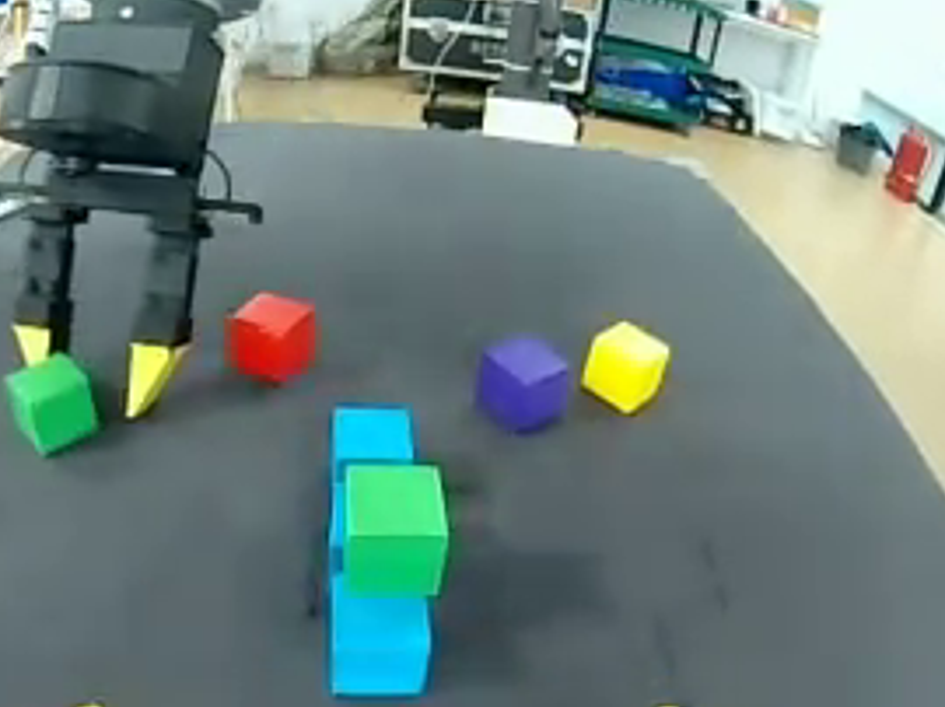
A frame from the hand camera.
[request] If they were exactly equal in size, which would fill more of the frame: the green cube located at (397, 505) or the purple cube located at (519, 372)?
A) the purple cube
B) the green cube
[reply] B) the green cube
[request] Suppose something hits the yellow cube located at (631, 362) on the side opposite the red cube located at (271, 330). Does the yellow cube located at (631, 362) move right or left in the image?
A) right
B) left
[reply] B) left
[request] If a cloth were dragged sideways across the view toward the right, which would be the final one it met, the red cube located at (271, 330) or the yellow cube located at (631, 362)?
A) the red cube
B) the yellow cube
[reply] B) the yellow cube
